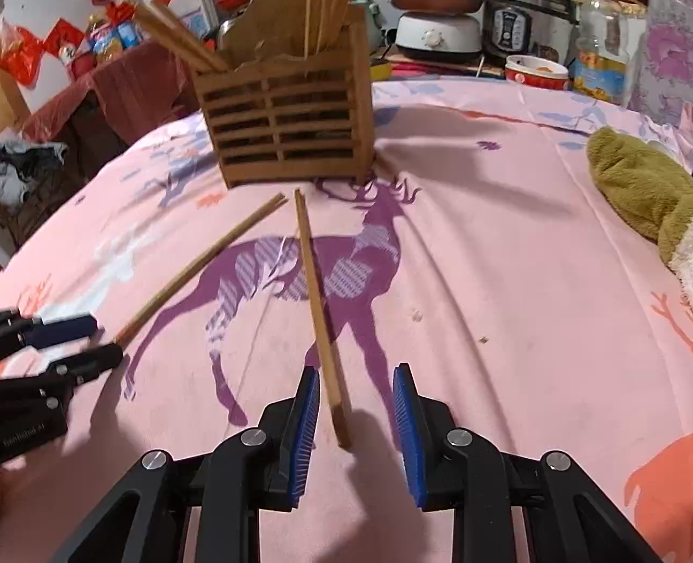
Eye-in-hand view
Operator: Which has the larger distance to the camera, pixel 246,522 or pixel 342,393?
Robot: pixel 342,393
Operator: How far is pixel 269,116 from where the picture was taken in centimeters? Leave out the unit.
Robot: 24.6
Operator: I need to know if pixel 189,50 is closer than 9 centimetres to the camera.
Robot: no
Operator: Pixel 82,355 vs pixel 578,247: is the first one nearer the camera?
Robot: yes
